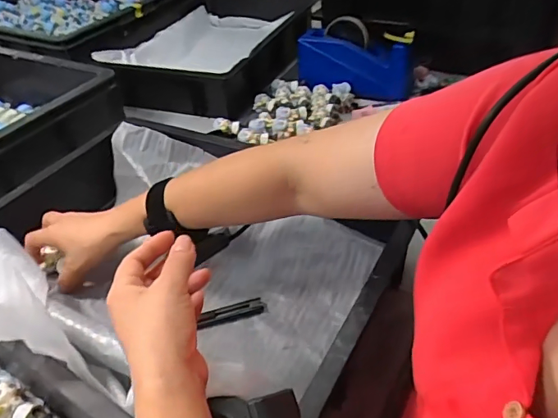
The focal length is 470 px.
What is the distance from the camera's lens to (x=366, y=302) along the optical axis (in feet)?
1.284

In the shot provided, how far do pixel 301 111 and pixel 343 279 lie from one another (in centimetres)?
35.3

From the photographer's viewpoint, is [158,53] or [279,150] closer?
[279,150]

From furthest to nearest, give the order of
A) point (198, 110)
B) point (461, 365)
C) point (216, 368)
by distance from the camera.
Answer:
point (198, 110), point (216, 368), point (461, 365)

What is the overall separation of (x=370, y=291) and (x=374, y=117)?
0.472ft

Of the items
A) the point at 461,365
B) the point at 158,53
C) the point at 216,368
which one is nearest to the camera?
the point at 461,365

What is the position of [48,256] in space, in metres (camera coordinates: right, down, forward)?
(-0.274, 0.057, 0.563)

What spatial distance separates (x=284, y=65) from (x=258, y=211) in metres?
0.487

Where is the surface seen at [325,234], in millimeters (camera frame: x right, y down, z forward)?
(51, 28, 521)

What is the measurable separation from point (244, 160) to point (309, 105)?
0.360m

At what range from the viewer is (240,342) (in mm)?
482

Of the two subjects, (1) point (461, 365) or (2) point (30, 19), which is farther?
(2) point (30, 19)

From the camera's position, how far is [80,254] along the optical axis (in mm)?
505

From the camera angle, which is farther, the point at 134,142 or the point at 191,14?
the point at 191,14

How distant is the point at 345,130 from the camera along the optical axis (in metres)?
0.396

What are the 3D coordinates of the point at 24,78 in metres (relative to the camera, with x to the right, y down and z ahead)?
(-0.455, -0.234, 0.845)

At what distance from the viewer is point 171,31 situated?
0.932 m

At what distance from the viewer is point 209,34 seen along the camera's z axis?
0.987 meters

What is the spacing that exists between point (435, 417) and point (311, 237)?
0.897 ft

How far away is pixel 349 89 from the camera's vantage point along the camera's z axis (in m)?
0.786

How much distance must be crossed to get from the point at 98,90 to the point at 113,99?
0.099 ft

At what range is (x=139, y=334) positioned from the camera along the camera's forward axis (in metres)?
0.294

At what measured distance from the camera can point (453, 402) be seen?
0.874 ft
